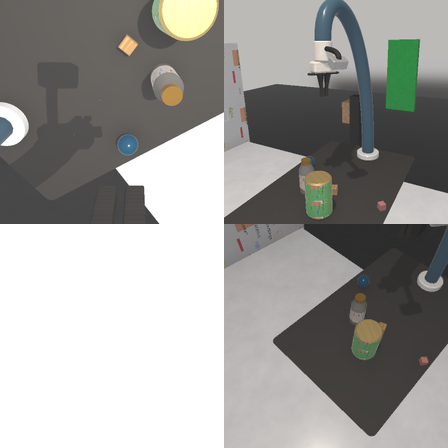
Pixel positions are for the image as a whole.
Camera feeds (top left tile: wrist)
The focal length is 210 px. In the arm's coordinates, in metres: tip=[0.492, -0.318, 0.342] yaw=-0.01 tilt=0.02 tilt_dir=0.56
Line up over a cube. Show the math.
Cube: at (128, 45)
Where the gripper would land: (129, 66)
Error right in the image ≈ 0.000 m
Error up in the image ≈ 0.041 m
Image right, in the arm's axes = (cos(yaw), sin(yaw)) = (cos(-0.01), sin(-0.01)) = (1.000, -0.010)
Image up, in the arm's axes = (-sin(yaw), cos(yaw)) = (0.010, 1.000)
Move = error right * image right + error up * image up = 0.000 * (1.000, -0.010) + 0.041 * (0.010, 1.000) = (0.000, 0.041) m
Goal = tip + move = (0.492, -0.318) + (0.000, 0.041) = (0.492, -0.277) m
Length of the move = sqrt(0.000^2 + 0.041^2) = 0.041 m
Already lined up (within 0.02 m)? 0.041 >= 0.02, so no
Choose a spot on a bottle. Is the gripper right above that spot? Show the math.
Bottle: at (167, 84)
Where the gripper would land: (129, 66)
Error right in the image ≈ 0.056 m
Error up in the image ≈ -0.005 m
Image right, in the arm's axes = (cos(yaw), sin(yaw)) = (cos(-0.01), sin(-0.01)) = (1.000, -0.010)
Image up, in the arm's axes = (-sin(yaw), cos(yaw)) = (0.010, 1.000)
Move = error right * image right + error up * image up = 0.056 * (1.000, -0.010) + (-0.005) * (0.010, 1.000) = (0.056, -0.006) m
Goal = tip + move = (0.492, -0.318) + (0.056, -0.006) = (0.548, -0.324) m
Length of the move = sqrt(0.056^2 + (-0.006)^2) = 0.056 m
Lined up (within 0.02 m)? 0.056 >= 0.02, so no
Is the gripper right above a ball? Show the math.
Ball: at (127, 144)
Where the gripper would land: (129, 66)
Error right in the image ≈ -0.007 m
Error up in the image ≈ -0.145 m
Image right, in the arm's axes = (cos(yaw), sin(yaw)) = (cos(-0.01), sin(-0.01)) = (1.000, -0.010)
Image up, in the arm's axes = (-sin(yaw), cos(yaw)) = (0.010, 1.000)
Move = error right * image right + error up * image up = -0.007 * (1.000, -0.010) + (-0.145) * (0.010, 1.000) = (-0.008, -0.145) m
Goal = tip + move = (0.492, -0.318) + (-0.008, -0.145) = (0.484, -0.463) m
Length of the move = sqrt((-0.008)^2 + (-0.145)^2) = 0.145 m
Lined up (within 0.02 m)? 0.145 >= 0.02, so no
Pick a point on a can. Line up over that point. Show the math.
Can: at (184, 17)
Where the gripper would land: (129, 66)
Error right in the image ≈ 0.072 m
Error up in the image ≈ 0.084 m
Image right, in the arm's axes = (cos(yaw), sin(yaw)) = (cos(-0.01), sin(-0.01)) = (1.000, -0.010)
Image up, in the arm's axes = (-sin(yaw), cos(yaw)) = (0.010, 1.000)
Move = error right * image right + error up * image up = 0.072 * (1.000, -0.010) + 0.084 * (0.010, 1.000) = (0.073, 0.083) m
Goal = tip + move = (0.492, -0.318) + (0.073, 0.083) = (0.565, -0.235) m
Length of the move = sqrt(0.073^2 + 0.083^2) = 0.111 m
Already lined up (within 0.02 m)? 0.111 >= 0.02, so no
